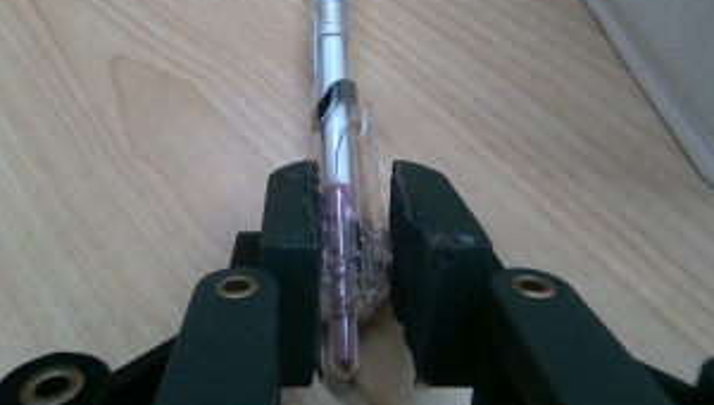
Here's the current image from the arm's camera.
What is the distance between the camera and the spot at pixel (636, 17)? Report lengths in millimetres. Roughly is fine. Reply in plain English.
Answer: In camera coordinates, the spot at pixel (636, 17) has a depth of 141 mm.
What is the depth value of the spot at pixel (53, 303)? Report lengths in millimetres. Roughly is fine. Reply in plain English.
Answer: The spot at pixel (53, 303) appears at a camera distance of 103 mm.
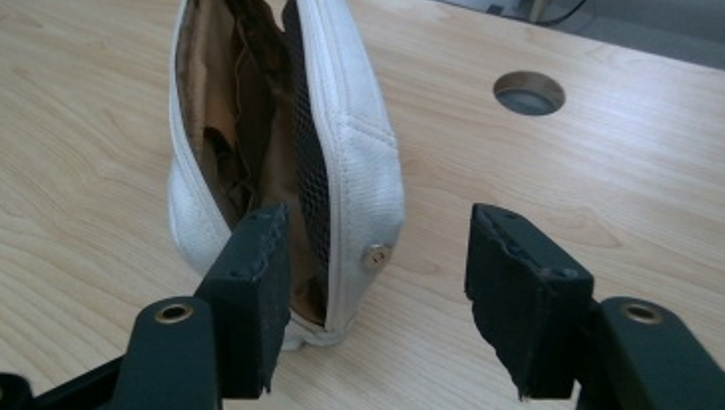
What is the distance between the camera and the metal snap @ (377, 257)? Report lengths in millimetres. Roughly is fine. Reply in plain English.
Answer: In camera coordinates, the metal snap @ (377, 257) has a depth of 128 mm.
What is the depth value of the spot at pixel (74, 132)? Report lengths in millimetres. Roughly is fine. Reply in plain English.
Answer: The spot at pixel (74, 132) appears at a camera distance of 306 mm.
